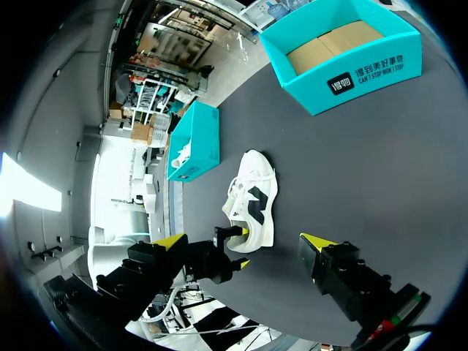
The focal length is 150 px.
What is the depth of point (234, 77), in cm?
210.4
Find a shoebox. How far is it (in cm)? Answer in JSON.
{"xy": [197, 128], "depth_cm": 60.3}
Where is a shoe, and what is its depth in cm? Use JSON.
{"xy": [252, 191], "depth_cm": 39.4}
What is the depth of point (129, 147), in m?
3.630
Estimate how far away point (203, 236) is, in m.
0.709
